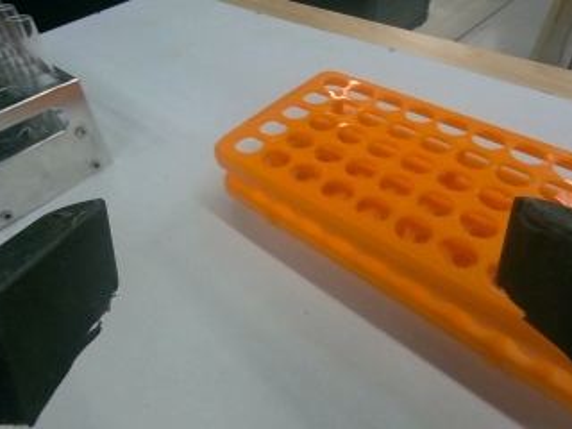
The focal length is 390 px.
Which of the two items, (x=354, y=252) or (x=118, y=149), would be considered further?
(x=118, y=149)

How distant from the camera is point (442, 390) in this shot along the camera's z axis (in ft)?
0.60

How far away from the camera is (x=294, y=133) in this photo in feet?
0.81

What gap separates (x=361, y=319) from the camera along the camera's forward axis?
0.689 ft

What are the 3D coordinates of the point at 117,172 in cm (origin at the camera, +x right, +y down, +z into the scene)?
(-13.4, -3.3, 30.5)

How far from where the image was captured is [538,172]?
0.21 m

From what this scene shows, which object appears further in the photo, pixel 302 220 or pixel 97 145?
pixel 97 145

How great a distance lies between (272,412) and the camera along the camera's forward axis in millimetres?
180

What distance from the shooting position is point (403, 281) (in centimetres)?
19.3

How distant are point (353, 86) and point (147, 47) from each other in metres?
0.30

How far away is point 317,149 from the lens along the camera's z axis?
23.5 cm

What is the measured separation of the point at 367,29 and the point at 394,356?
45.0 cm

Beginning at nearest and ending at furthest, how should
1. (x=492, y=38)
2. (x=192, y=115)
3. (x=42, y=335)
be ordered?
(x=42, y=335)
(x=192, y=115)
(x=492, y=38)

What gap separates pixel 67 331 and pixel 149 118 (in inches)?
12.68

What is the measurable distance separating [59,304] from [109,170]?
0.882ft

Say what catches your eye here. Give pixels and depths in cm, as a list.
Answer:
- orange rack (401, 192): 20.8 cm

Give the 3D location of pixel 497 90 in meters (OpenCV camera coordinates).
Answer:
(0.195, -0.114, 0.359)

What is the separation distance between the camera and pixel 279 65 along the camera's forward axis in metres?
0.41
